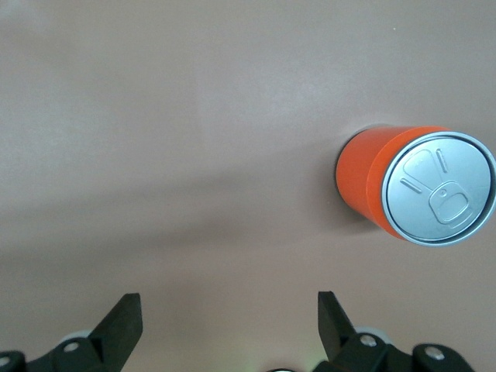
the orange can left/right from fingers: Right by 25.5 cm
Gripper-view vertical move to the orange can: Up
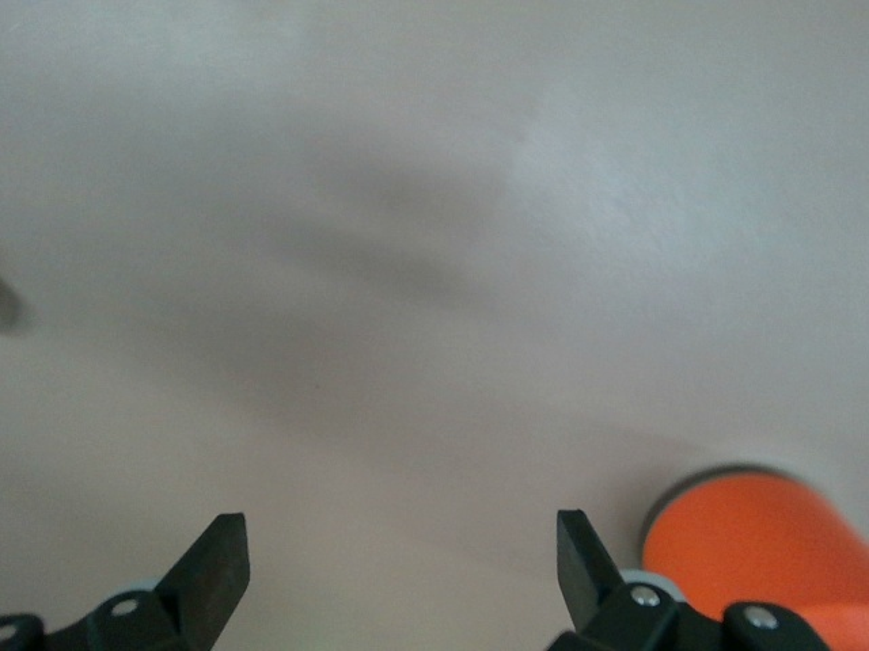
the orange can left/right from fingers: Right by 25.0 cm
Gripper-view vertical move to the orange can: Down
